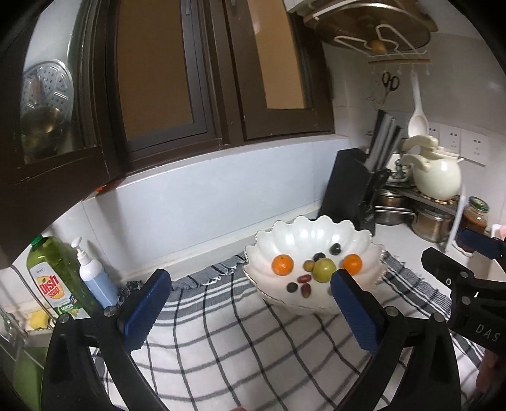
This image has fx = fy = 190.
How wide is the tangerine where the fingers would close on it, in cm? Just the number.
4.6
In terms of depth, which comes first from the camera: the tangerine or the checked cloth?
checked cloth
If I drew a straight line from the green plum at (324, 269) to the checked cloth at (240, 348), how long would it be, in cm? Just the number.
20.5
Looking at this photo, what's the depth of the green plum, in cm? Just the number.
33.7
Along the viewing direction, how far away is the white scalloped bowl, in cm? Just the number.
36.9
